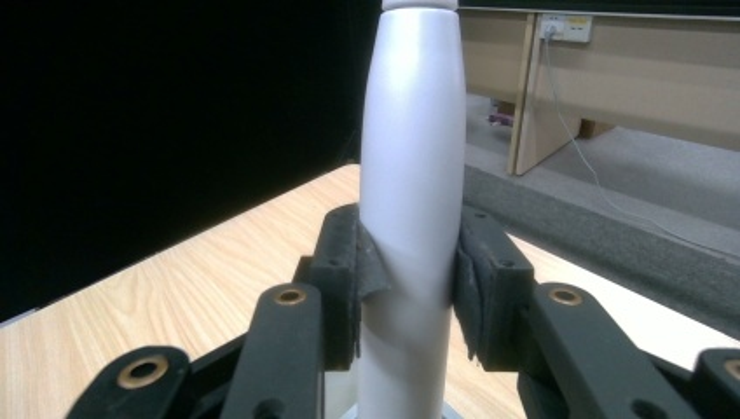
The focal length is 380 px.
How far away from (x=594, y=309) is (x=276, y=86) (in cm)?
54.9

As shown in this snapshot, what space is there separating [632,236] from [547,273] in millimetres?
1405

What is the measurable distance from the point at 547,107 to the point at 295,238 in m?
1.542

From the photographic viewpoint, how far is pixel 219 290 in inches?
15.42

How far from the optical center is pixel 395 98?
0.281ft

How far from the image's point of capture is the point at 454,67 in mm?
88

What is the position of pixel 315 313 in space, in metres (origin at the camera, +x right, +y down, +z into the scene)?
(-0.009, 0.018, 0.065)

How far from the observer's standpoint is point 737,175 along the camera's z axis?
173.7cm

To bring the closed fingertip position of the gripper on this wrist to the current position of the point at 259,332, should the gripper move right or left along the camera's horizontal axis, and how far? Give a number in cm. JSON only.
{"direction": "left", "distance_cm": 2.7}

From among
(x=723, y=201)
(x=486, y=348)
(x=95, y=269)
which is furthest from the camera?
(x=723, y=201)

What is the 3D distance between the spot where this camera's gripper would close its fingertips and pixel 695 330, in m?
0.347

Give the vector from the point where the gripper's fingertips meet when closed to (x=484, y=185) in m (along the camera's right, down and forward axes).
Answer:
(0.571, -0.131, 1.783)

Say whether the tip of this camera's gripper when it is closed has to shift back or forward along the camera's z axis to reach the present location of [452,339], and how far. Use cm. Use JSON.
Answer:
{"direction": "forward", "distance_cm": 20.7}

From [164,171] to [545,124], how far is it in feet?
5.892

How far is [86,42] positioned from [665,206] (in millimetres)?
1968

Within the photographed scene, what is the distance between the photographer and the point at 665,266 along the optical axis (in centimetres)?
139.6

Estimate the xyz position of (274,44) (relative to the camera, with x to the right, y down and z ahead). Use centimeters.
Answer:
(-13.0, -23.1, 52.6)

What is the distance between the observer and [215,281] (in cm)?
40.4

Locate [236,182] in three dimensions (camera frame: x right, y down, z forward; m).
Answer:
(-0.195, -0.042, 0.560)

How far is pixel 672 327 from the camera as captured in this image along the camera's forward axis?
1.049 feet

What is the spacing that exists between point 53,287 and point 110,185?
0.462 ft

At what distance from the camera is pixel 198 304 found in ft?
1.239

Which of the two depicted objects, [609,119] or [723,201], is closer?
[609,119]

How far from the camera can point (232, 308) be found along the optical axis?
1.214ft

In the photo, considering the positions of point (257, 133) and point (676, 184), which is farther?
point (676, 184)

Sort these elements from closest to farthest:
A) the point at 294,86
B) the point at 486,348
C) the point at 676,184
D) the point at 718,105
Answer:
the point at 486,348, the point at 294,86, the point at 718,105, the point at 676,184

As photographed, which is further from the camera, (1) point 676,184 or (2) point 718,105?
(1) point 676,184
